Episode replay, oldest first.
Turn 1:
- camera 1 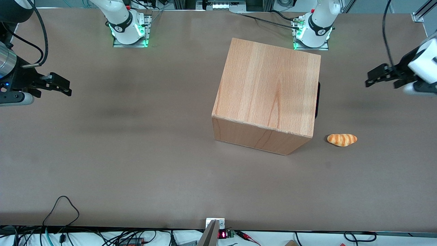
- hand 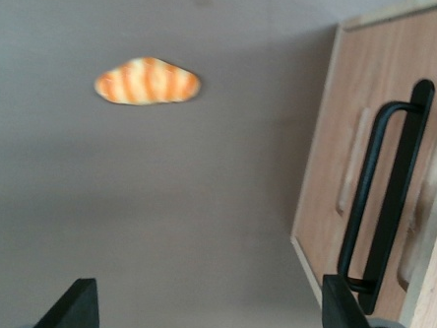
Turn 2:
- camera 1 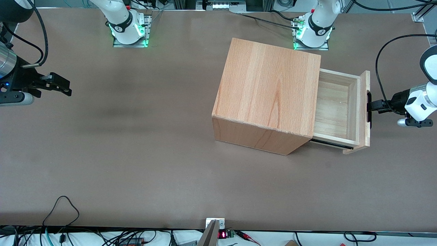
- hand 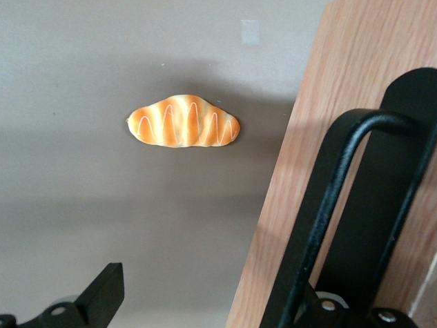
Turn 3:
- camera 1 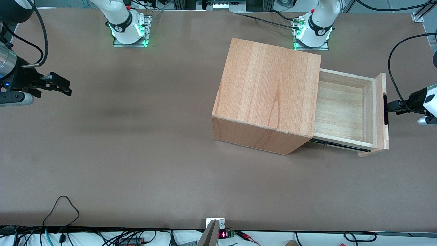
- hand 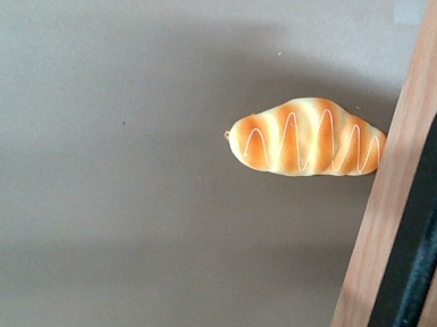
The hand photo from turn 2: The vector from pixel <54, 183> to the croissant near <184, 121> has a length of 17.1 cm.
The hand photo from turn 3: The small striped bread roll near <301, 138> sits 32.2 cm from the camera.
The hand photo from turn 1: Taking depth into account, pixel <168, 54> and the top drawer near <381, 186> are 33.1 cm apart.
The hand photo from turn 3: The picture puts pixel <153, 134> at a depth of 35.1 cm.
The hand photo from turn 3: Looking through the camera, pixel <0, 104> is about 33.9 cm away.
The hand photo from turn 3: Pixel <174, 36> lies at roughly 34.1 cm from the camera.
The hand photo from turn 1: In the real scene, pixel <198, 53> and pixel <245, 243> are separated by 29.7 cm, point to point.
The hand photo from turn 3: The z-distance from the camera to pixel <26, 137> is 34.4 cm.
